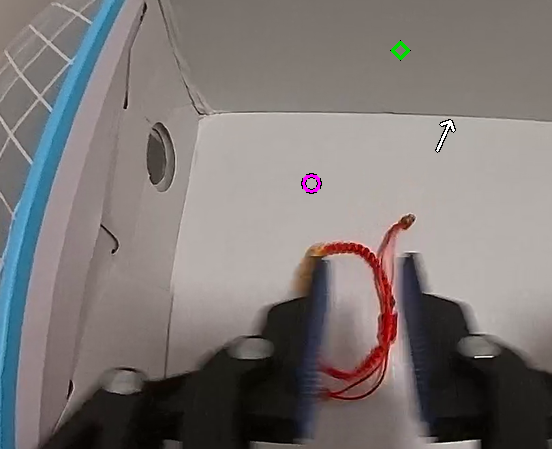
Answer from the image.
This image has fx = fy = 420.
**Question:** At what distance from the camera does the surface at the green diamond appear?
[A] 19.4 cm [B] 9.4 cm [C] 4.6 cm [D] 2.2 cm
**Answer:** A

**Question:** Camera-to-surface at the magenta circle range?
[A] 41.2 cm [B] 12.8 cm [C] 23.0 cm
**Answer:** C

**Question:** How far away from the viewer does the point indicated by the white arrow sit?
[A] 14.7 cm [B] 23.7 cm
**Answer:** B

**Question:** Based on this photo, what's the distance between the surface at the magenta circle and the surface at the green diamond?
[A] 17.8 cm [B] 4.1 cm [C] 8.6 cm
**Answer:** C

